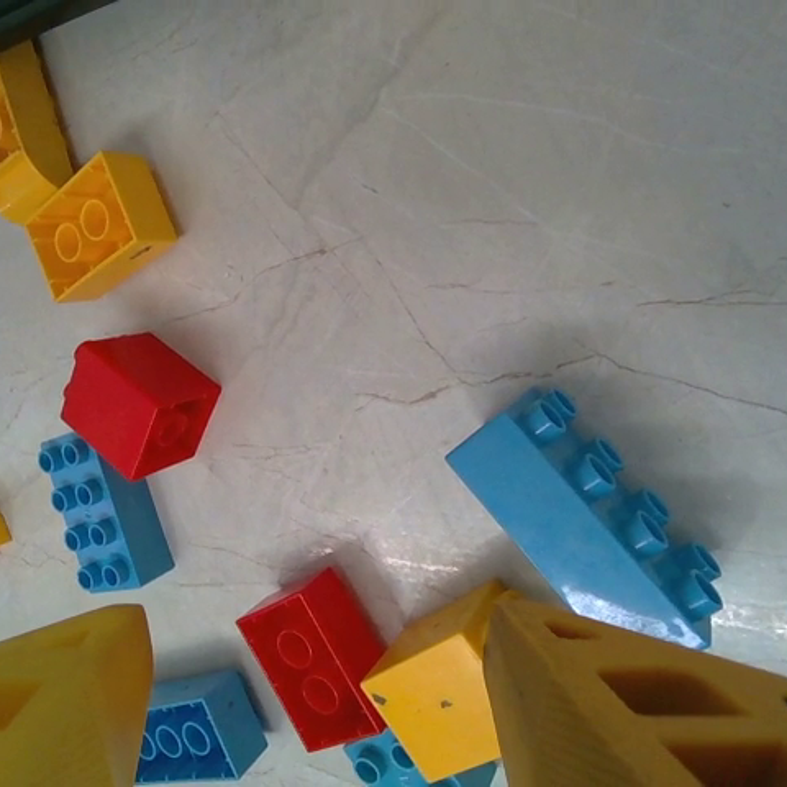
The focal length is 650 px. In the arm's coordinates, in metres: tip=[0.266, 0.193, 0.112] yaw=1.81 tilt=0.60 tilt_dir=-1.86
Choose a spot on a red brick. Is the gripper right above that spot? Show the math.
Red brick: at (313, 655)
Going straight down, the gripper lands at: (465, 500)
Offset right in the picture ≈ -0.050 m
Offset up in the picture ≈ -0.063 m
Picture right, in the arm's axes = (cos(yaw), sin(yaw)) = (cos(1.81), sin(1.81)) = (-0.237, 0.972)
Picture up, in the arm's axes = (-sin(yaw), cos(yaw)) = (-0.972, -0.237)
Move = offset right × picture right + offset up × picture up = -0.050 × (-0.237, 0.972) + (-0.063) × (-0.972, -0.237) = (0.073, -0.034) m
New position = tip + move = (0.266, 0.193) + (0.073, -0.034) = (0.339, 0.159) m
Distance to move = √(0.073² + (-0.034)²) = 0.081 m
Lined up (within 0.02 m)? 0.081 ≥ 0.02, so no
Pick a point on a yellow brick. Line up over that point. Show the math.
Yellow brick: at (436, 699)
Going straight down, the gripper lands at: (465, 500)
Offset right in the picture ≈ -0.007 m
Offset up in the picture ≈ -0.056 m
Picture right, in the arm's axes = (cos(yaw), sin(yaw)) = (cos(1.81), sin(1.81)) = (-0.237, 0.972)
Picture up, in the arm's axes = (-sin(yaw), cos(yaw)) = (-0.972, -0.237)
Move = offset right × picture right + offset up × picture up = -0.007 × (-0.237, 0.972) + (-0.056) × (-0.972, -0.237) = (0.056, 0.006) m
New position = tip + move = (0.266, 0.193) + (0.056, 0.006) = (0.322, 0.199) m
Distance to move = √(0.056² + 0.006²) = 0.056 m
Lined up already (within 0.02 m)? 0.056 ≥ 0.02, so no
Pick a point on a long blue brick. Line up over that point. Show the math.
Long blue brick: at (592, 509)
Going straight down, the gripper lands at: (465, 500)
Offset right in the picture ≈ 0.027 m
Offset up in the picture ≈ 0.002 m
Picture right, in the arm's axes = (cos(yaw), sin(yaw)) = (cos(1.81), sin(1.81)) = (-0.237, 0.972)
Picture up, in the arm's axes = (-sin(yaw), cos(yaw)) = (-0.972, -0.237)
Move = offset right × picture right + offset up × picture up = 0.027 × (-0.237, 0.972) + 0.002 × (-0.972, -0.237) = (-0.008, 0.026) m
New position = tip + move = (0.266, 0.193) + (-0.008, 0.026) = (0.258, 0.219) m
Distance to move = √((-0.008)² + 0.026²) = 0.027 m
Lined up already (within 0.02 m)? 0.027 ≥ 0.02, so no
